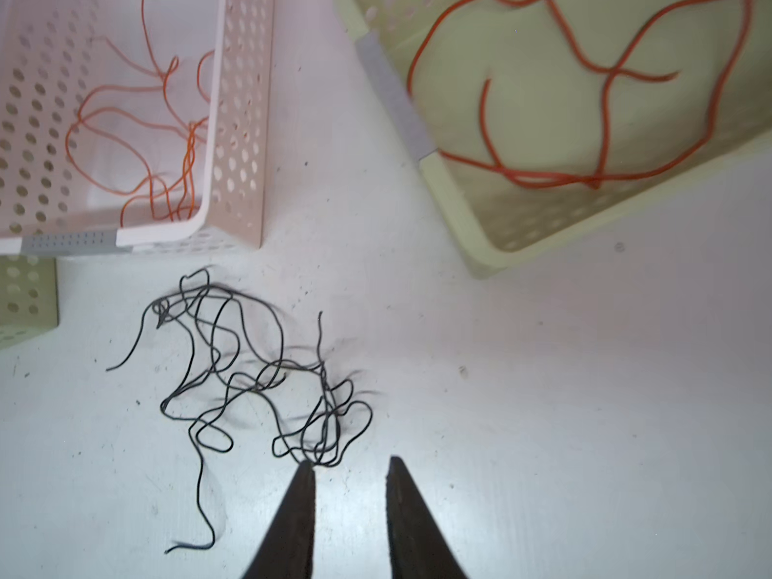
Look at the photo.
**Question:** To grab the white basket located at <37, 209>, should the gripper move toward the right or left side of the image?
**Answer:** left

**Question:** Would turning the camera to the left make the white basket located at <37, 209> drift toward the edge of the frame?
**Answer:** no

